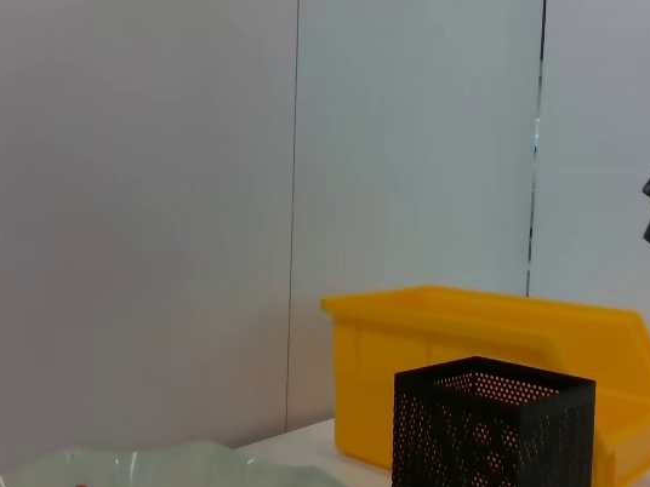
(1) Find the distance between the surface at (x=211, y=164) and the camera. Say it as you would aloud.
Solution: Fifty-four centimetres
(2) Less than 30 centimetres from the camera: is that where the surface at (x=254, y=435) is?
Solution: No
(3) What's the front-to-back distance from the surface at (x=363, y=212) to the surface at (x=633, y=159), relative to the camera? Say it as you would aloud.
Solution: Fourteen centimetres
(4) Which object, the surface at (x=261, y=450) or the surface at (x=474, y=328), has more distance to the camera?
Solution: The surface at (x=261, y=450)
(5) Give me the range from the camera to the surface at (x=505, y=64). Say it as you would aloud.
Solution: Eighty-three centimetres
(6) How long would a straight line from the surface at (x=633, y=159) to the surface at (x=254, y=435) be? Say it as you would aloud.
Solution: Fifty-one centimetres
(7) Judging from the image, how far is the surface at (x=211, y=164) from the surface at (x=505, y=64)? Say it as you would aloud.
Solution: Forty-two centimetres
